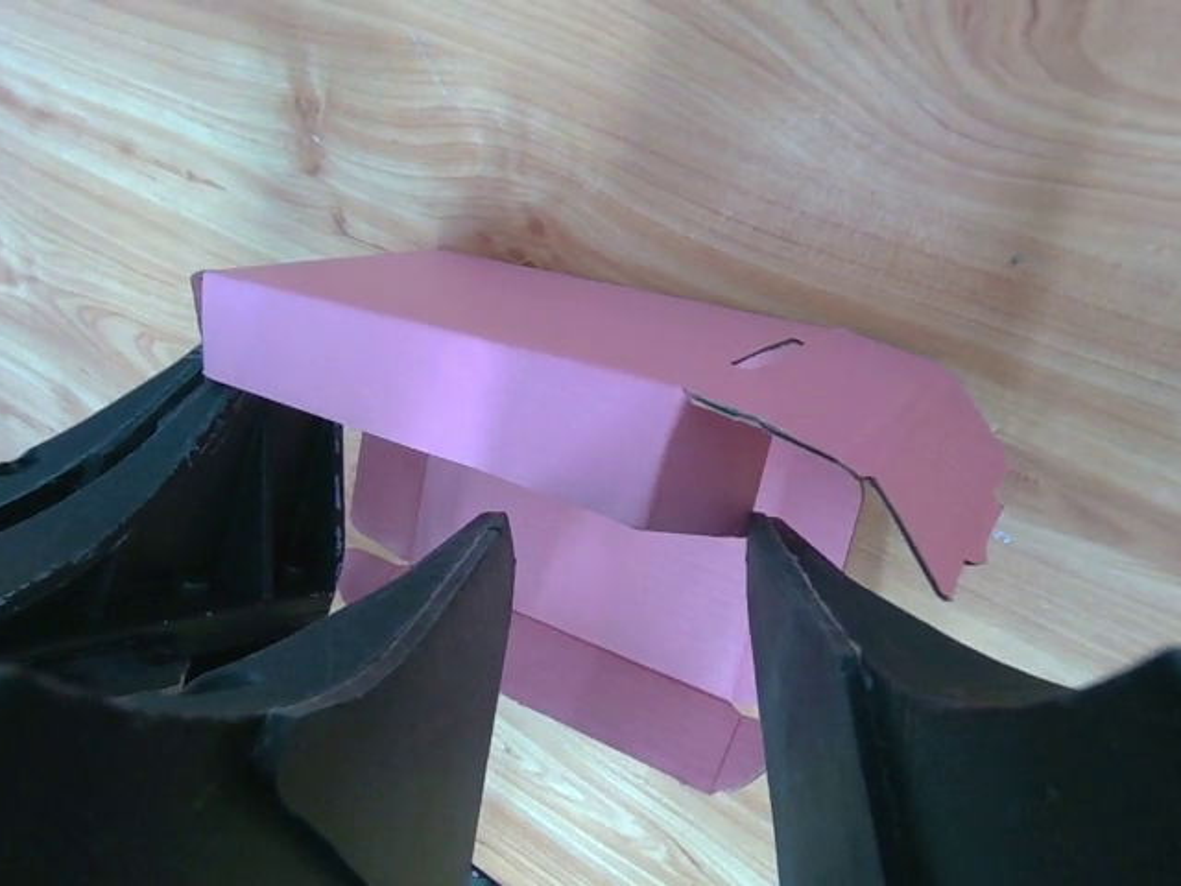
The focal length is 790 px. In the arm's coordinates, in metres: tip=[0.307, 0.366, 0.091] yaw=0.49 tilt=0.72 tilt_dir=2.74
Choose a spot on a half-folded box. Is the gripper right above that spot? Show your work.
Half-folded box: at (482, 368)
Spot straight below the gripper: (744, 423)
Offset right in the image ≈ -0.019 m
Offset up in the image ≈ 0.030 m
Image right, in the arm's axes = (cos(yaw), sin(yaw)) = (cos(0.49), sin(0.49)) = (0.882, 0.471)
Image up, in the arm's axes = (-sin(yaw), cos(yaw)) = (-0.471, 0.882)
Move = offset right × image right + offset up × image up = -0.019 × (0.882, 0.471) + 0.030 × (-0.471, 0.882) = (-0.031, 0.018) m
Target = tip + move = (0.307, 0.366) + (-0.031, 0.018) = (0.276, 0.384) m
Distance to move = √((-0.031)² + 0.018²) = 0.036 m
Lined up (within 0.02 m)? 0.036 ≥ 0.02, so no
